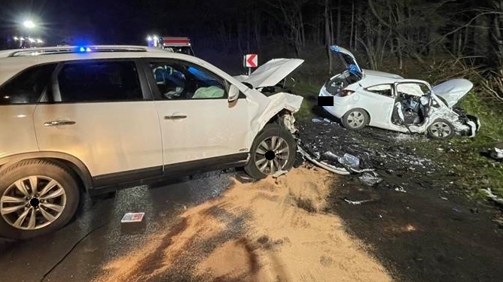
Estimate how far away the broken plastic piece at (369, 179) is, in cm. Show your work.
Edges: (358, 179), (382, 179)
Actual span ≈ 35.7 cm
Span in the image = 382 − 358 = 24 px
Focal length ≈ 340 px
Distance from the camera = focal length × actual span / span in the image = 340 × 35.7 / 24 = 505.8 cm
